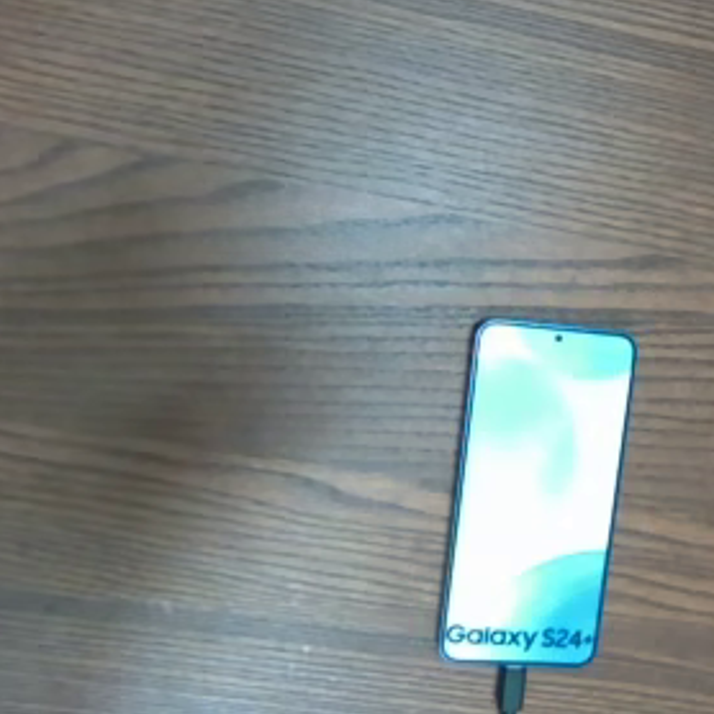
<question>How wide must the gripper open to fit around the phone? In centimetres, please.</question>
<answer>7.3 cm</answer>
